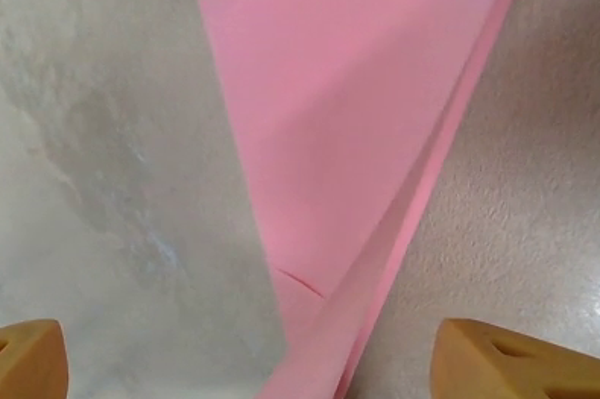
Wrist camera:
Looking at this wrist-camera photo, should the end effector go up or down to be pointed right at the pink pointed paper plane @ (356, 5)?
=> Needs to go up.
Is the target, the pink pointed paper plane @ (356, 5), left or right of where the fingers are?
=> I'd say right.
If the hand keeps moving straight where it points, how far until the fingertips are level with the pink pointed paper plane @ (356, 5)?
=> 4.8 centimeters more.
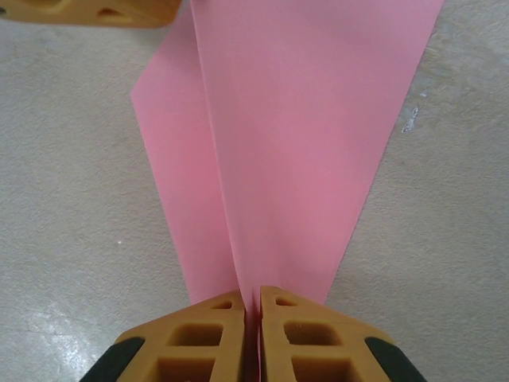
Looking at this wrist-camera photo, should the end effector go up or down to be pointed right at the pink-red paper @ (267, 117)?
=> Needs to go up.
If the hand keeps moving straight where it points, how far until the fingertips are level with the pink-red paper @ (267, 117)?
=> 5.0 centimeters more.
